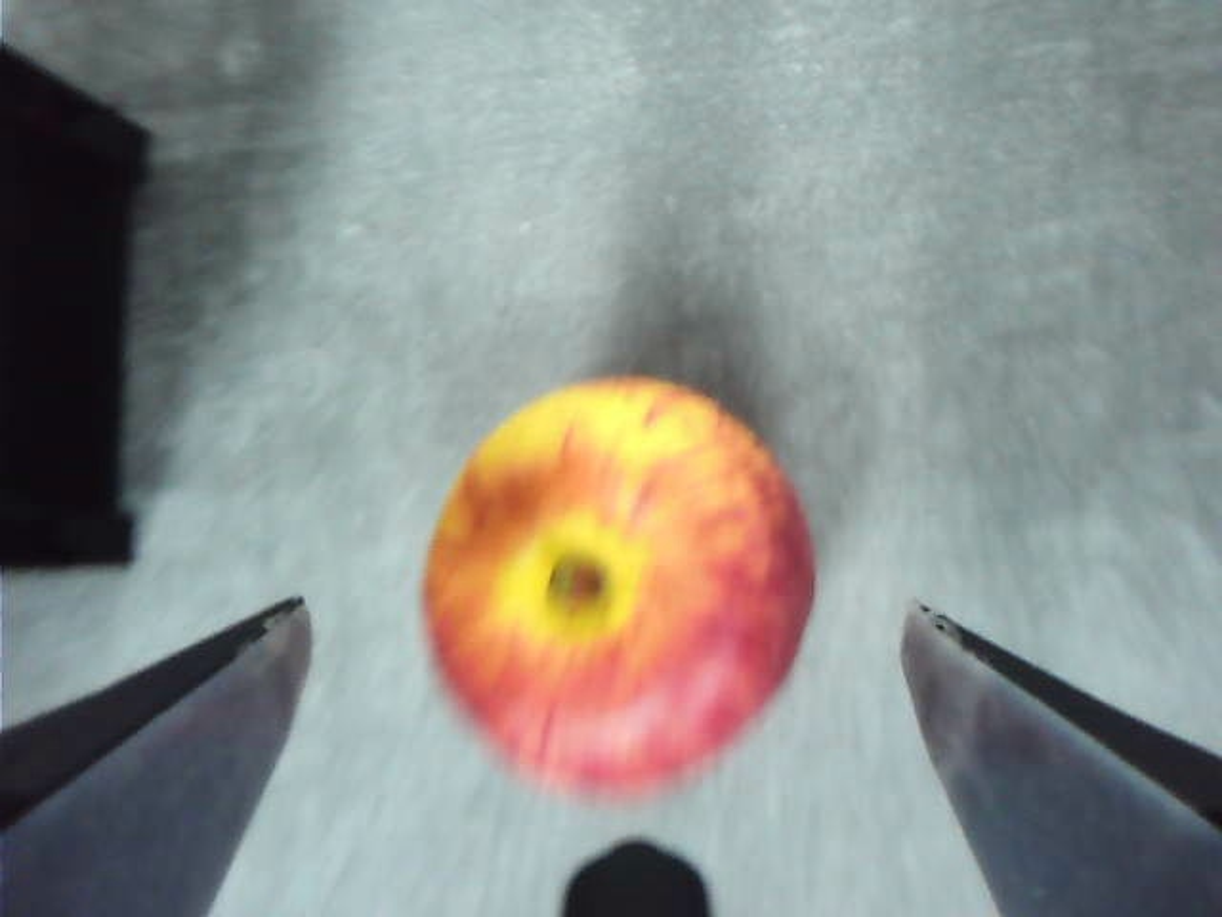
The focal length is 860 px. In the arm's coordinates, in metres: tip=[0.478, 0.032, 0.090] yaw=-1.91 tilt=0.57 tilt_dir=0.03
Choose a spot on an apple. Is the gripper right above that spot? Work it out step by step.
Apple: pixel (621, 577)
Going straight down, the gripper lands at: (634, 620)
Offset right in the image ≈ -0.003 m
Offset up in the image ≈ 0.008 m
Image right, in the arm's axes = (cos(yaw), sin(yaw)) = (cos(-1.91), sin(-1.91)) = (-0.333, -0.943)
Image up, in the arm's axes = (-sin(yaw), cos(yaw)) = (0.943, -0.333)
Move = offset right · image right + offset up · image up = -0.003 · (-0.333, -0.943) + 0.008 · (0.943, -0.333) = (0.009, 0.000) m
Goal = tip + move = (0.478, 0.032) + (0.009, 0.000) = (0.487, 0.032) m
Length of the move = √(0.009² + 0.000²) = 0.009 m
Lined up (within 0.02 m)? 0.009 < 0.02, so yes
